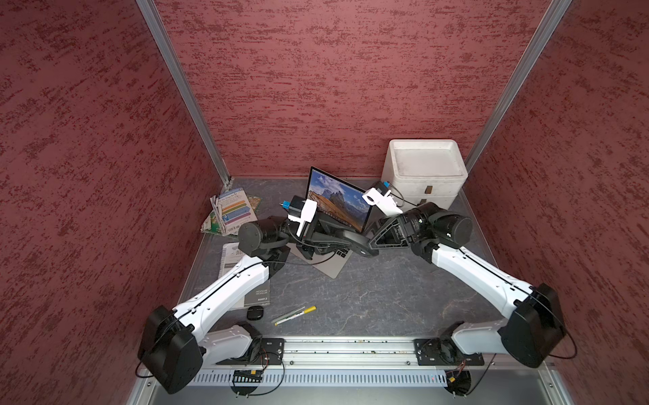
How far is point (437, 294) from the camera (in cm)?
87.1
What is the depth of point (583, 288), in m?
0.66
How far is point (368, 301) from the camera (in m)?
0.85
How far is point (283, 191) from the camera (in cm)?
118.3
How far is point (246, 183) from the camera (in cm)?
121.3
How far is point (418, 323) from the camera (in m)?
0.81
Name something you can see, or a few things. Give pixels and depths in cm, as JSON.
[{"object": "green white pen", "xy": [294, 311], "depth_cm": 81.9}]
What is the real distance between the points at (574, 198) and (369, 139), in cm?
70.5
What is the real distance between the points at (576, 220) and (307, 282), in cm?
83.1
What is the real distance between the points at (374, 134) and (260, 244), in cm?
77.5
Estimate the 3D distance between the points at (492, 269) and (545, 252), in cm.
46.3
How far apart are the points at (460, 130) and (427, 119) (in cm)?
16.7
